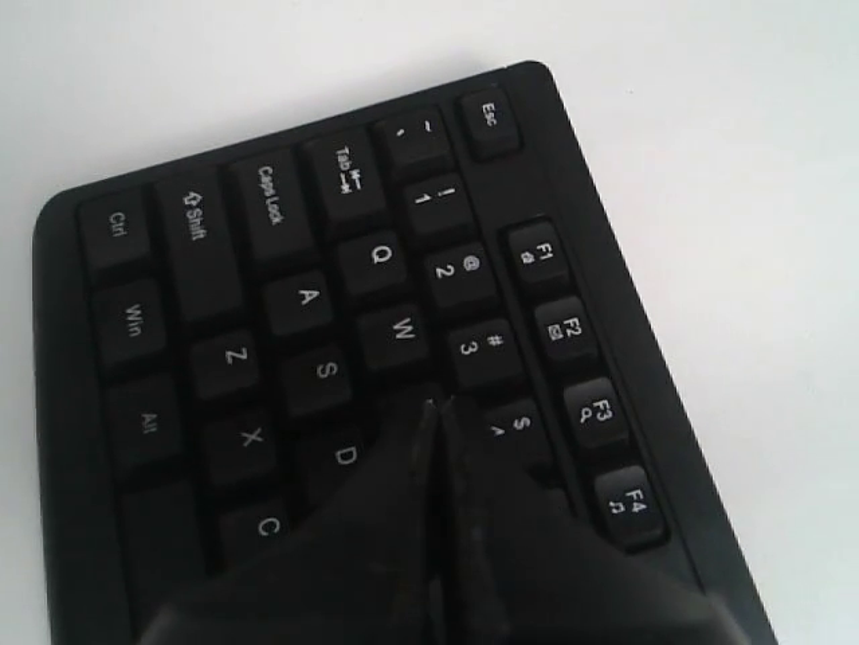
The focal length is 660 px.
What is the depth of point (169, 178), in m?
0.167
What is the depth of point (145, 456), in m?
0.147
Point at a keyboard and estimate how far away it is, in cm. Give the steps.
Position in the image: (243, 298)
Edges: (36, 373), (660, 352)
Size in pixels = √((660 - 36)² + (373 - 352)²) = 624 px
True size ≈ 14.7 cm
Depth = focal length · true size / size in pixels = 660 · 14.7 / 624 = 15.5 cm
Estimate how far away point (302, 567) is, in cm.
6.3
